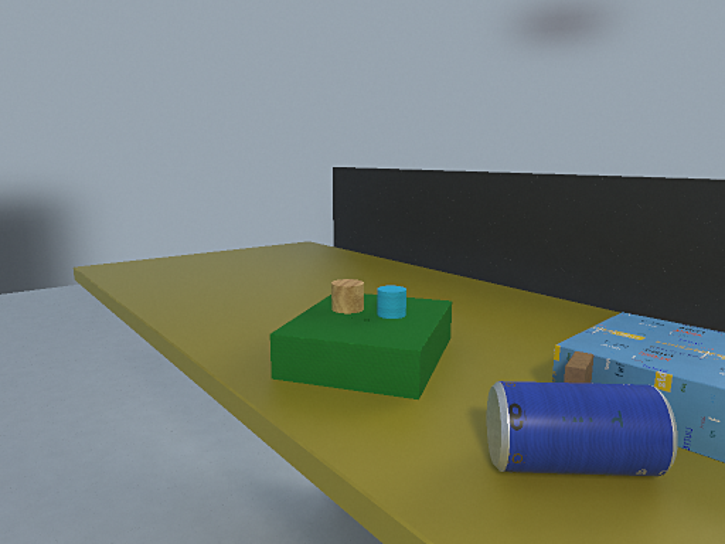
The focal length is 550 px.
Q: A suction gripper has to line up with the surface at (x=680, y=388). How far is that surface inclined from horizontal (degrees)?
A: 90
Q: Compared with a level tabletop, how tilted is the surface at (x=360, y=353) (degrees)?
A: 90
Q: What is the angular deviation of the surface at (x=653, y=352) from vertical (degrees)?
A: 90
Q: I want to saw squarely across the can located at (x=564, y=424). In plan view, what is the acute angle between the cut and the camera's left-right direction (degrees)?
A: 87
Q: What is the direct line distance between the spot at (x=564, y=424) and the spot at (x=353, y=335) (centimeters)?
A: 24
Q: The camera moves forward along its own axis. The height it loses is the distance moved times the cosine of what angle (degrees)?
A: 78
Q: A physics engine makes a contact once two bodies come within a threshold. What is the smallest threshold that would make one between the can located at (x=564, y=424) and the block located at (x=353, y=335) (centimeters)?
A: 10
